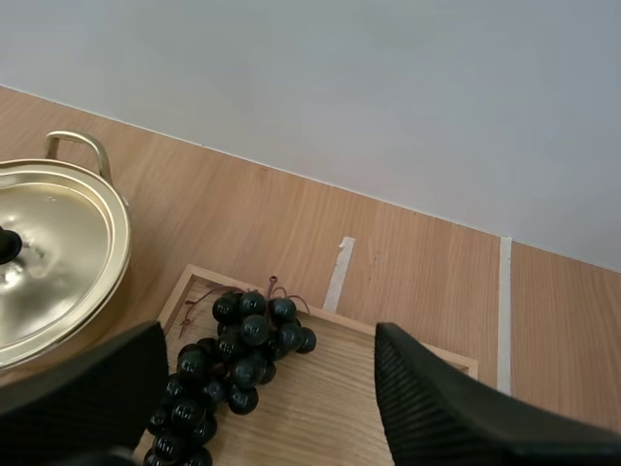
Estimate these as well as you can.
Tell me the distance from the camera to the point at <508, 117>. Reply in plain English.
Answer: About 29.3 cm.
I need to know which of the grapes at <233, 354> and the point at <170, 183> is farther from the camera. Reply in plain English.
Answer: I think the point at <170, 183>.
Depth reading at the point at <575, 334>? Reply in plain English.
Answer: The point at <575, 334> sits about 35.9 cm away.
If you measured straight from the point at <19, 119> to the point at <170, 183> with a ruler, what would you get? Reply in plain English.
Answer: I get 19.5 cm.
How much greater is the camera distance to the point at <330, 297> than to the point at <438, 70>? Reply in plain English.
Answer: About 7.4 cm further away.
the point at <19, 119> or the point at <303, 83> nearer to camera
Reply in plain English.
Answer: The point at <303, 83> is closest.
